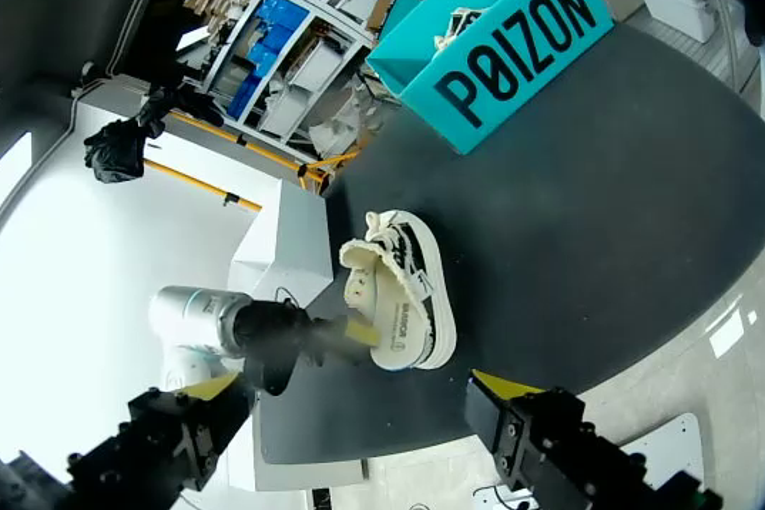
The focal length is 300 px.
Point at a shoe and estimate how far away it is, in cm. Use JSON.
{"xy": [395, 292], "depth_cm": 36.9}
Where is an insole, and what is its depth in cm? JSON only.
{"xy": [399, 324], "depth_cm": 34.4}
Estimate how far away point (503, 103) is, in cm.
35.8
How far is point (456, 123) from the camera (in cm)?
38.7
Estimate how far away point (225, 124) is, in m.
2.122
